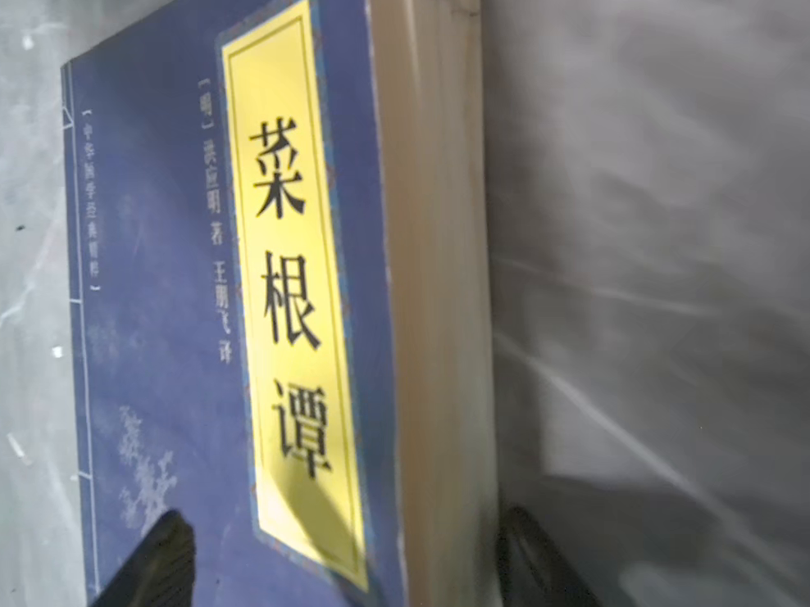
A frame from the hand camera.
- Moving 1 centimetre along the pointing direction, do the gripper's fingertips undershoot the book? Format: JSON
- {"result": true}
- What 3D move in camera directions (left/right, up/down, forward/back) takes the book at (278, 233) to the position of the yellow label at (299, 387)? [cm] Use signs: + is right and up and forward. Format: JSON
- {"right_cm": 0.4, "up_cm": -2.5, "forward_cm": -0.2}
